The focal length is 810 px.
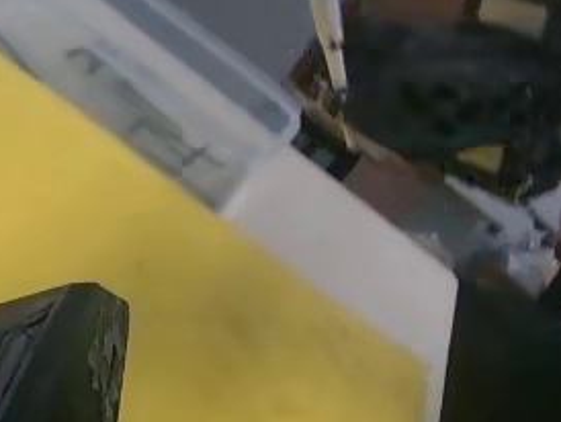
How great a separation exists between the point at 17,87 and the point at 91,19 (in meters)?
0.148

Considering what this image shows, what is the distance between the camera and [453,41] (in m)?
0.216

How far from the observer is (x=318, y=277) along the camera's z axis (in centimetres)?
49.1

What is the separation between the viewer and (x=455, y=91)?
0.670 feet

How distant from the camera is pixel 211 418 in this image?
1.008 feet

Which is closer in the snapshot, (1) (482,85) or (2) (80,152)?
(1) (482,85)

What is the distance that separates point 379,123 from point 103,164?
0.761 feet

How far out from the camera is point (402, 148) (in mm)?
215

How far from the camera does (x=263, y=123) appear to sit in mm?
575

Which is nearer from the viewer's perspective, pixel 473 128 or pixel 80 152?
pixel 473 128

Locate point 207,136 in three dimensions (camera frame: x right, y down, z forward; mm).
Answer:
(-46, -48, 530)

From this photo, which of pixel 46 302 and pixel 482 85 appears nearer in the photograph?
pixel 46 302

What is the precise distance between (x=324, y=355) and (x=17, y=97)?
0.202 metres

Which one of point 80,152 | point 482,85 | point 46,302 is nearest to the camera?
point 46,302

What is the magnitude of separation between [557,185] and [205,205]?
25.9cm

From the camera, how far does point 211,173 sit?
0.472 metres

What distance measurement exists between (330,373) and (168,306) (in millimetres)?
89

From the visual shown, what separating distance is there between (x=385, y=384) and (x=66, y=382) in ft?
1.158

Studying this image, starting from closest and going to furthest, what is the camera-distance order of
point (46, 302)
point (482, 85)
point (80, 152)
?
point (46, 302)
point (482, 85)
point (80, 152)

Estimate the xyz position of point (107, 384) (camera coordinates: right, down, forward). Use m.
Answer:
(-0.020, 0.020, 0.093)

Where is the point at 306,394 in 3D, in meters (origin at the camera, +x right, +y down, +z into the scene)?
(0.012, 0.083, 0.361)

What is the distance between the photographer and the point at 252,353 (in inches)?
14.19

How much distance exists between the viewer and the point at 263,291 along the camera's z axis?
1.348 ft
